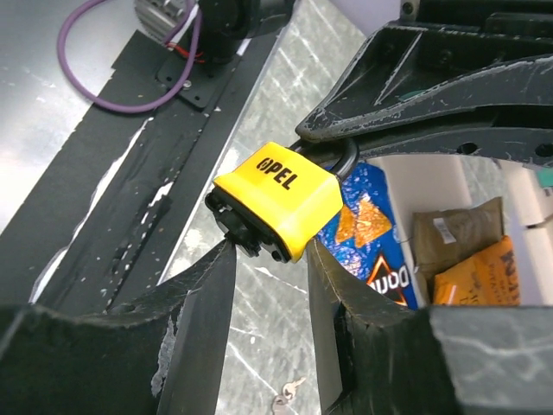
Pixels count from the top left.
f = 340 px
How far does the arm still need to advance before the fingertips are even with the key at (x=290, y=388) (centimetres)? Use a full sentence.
Counting only the direction the gripper points, the key at (x=290, y=388) is ahead of the jaw tips by 1.8 centimetres.
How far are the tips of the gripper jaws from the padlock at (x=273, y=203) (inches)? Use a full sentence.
The gap between the jaw tips and the padlock at (x=273, y=203) is about 1.1 inches.
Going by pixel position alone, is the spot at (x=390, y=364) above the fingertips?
No.
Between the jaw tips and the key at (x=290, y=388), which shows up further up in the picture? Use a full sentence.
In the picture, the jaw tips appear further up.
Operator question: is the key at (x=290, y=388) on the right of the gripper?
yes
